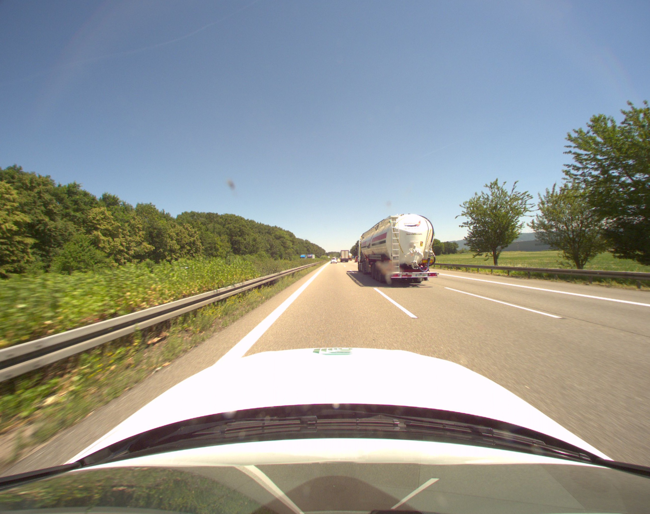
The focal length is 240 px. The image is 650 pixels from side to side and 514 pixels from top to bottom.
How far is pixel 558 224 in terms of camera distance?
2144 cm

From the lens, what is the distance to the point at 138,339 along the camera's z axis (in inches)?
161

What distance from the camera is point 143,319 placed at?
4.03 metres

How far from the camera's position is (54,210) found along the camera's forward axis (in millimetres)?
32536

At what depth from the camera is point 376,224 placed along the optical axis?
623 inches

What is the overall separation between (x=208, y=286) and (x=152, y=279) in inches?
57.9

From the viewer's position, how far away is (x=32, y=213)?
3096 centimetres

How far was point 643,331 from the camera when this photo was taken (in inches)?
187

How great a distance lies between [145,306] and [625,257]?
2511cm

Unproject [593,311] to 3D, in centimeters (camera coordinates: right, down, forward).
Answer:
(702, 146, 646)

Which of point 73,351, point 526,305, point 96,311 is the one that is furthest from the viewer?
point 526,305

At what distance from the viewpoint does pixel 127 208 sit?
52.7 m

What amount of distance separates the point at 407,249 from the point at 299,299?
563 cm

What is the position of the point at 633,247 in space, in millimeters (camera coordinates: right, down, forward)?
(19294, -489, 15454)

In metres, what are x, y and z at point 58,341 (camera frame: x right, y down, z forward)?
(-3.05, 0.95, 2.73)

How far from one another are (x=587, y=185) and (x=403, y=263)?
53.1 ft

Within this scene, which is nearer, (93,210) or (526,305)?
(526,305)

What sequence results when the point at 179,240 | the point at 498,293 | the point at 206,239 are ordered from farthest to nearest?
the point at 206,239 → the point at 179,240 → the point at 498,293

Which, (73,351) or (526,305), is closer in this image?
(73,351)

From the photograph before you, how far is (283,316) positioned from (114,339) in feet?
11.6

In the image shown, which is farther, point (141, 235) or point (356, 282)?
point (141, 235)

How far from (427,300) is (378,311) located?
257cm

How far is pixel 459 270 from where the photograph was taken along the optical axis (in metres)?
25.0
